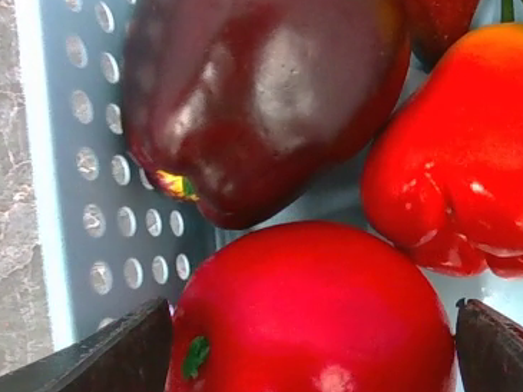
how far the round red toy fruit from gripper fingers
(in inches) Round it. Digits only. 1
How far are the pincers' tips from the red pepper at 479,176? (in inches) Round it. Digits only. 2
